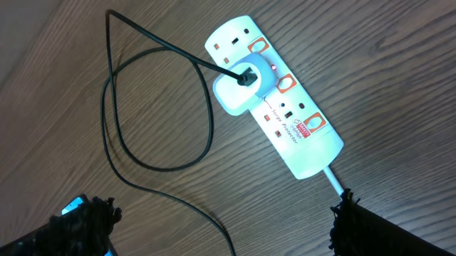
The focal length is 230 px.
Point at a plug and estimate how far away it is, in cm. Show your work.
Position in the image: (239, 93)
Opposite edges: (219, 102), (270, 67)
Size in the image = sqrt((270 - 219)^2 + (102 - 67)^2) = 62 px
Real size ≈ 6.5 cm
Distance = focal length * real size / size in the image = 230 * 6.5 / 62 = 24.1 cm
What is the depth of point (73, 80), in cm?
41.8
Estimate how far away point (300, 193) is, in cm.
28.9
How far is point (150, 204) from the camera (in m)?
0.38
